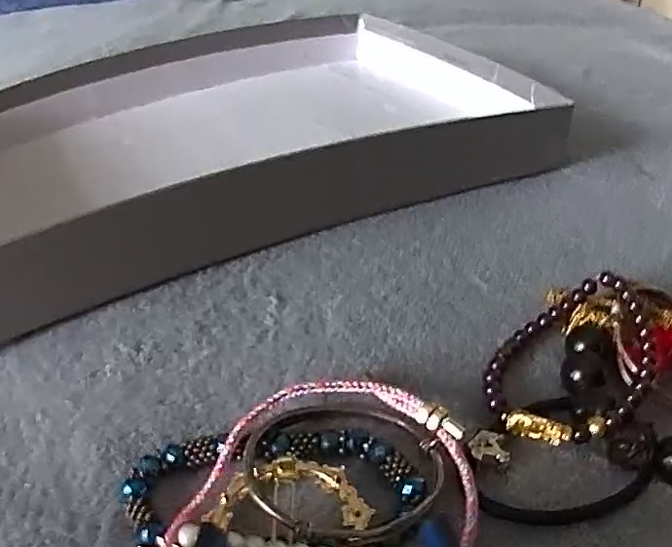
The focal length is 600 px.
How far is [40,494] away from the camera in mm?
133

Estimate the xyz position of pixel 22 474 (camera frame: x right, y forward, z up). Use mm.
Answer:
(-84, 138, -50)

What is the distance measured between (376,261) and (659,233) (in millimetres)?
139

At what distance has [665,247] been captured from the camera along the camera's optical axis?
23.9 centimetres

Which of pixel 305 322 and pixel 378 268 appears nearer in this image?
pixel 305 322

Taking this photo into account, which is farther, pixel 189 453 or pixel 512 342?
pixel 512 342

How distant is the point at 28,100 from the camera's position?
30.4 centimetres

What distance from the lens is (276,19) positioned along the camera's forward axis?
554 mm

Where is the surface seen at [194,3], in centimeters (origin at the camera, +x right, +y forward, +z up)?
(-15.6, 62.7, 31.4)

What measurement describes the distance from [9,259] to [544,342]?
16.8 centimetres

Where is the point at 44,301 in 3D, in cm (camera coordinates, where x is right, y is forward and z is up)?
(-9.3, 17.7, -0.6)

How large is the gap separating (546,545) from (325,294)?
107 millimetres

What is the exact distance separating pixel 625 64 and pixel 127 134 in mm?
447

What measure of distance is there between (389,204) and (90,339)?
126mm

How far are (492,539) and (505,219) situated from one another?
0.15 meters

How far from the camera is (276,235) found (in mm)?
218

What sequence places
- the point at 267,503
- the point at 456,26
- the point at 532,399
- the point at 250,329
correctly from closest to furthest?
the point at 267,503, the point at 532,399, the point at 250,329, the point at 456,26

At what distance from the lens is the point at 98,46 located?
49.8 cm

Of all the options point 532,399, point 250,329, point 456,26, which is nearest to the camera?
point 532,399

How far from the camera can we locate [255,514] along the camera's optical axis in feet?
0.42

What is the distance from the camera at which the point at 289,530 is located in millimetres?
122

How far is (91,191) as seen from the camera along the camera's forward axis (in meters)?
0.26

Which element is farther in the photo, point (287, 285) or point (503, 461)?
point (287, 285)
